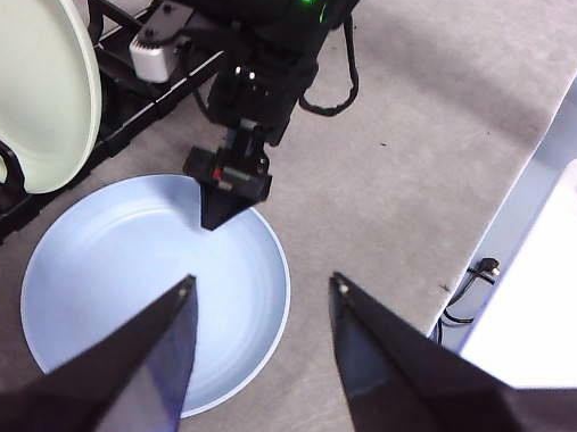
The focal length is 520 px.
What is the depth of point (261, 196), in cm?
40.7
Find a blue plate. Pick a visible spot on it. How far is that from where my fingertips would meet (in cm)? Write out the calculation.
Where the fingertips would meet: pixel (263, 291), depth: about 13.3 cm
Blue plate: pixel (130, 240), depth: about 43.6 cm
Ahead = object depth - fingertip depth = 43.6 - 13.3 = 30.3 cm
Right of the fingertips: about -11.2 cm
Down from the fingertips: about 1.8 cm
Distance = sqrt(ahead^2 + right^2 + down^2) = sqrt(30.3^2 + (-11.2)^2 + 1.8^2) = 32.4 cm
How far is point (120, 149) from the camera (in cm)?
49.0
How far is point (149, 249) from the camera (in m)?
0.434
